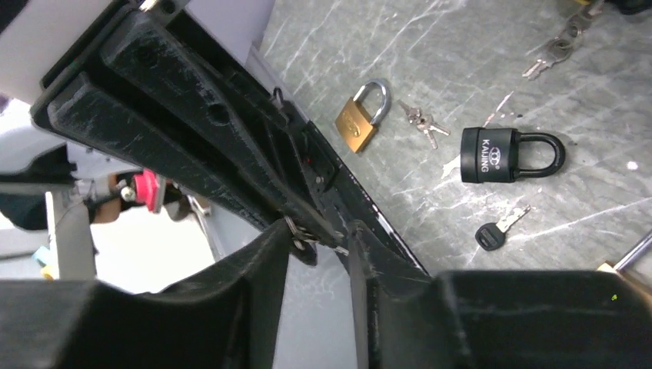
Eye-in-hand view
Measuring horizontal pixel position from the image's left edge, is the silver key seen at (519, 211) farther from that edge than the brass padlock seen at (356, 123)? Yes.
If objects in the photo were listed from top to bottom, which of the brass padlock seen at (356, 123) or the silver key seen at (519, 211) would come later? The silver key.
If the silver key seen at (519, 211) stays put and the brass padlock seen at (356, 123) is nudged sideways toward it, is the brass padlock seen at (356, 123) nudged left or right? Right.
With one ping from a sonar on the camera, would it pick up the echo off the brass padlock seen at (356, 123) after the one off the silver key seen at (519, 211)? Yes.
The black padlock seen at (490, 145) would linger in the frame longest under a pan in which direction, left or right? Right.
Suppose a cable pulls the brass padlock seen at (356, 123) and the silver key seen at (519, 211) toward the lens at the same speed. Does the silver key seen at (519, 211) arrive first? Yes.
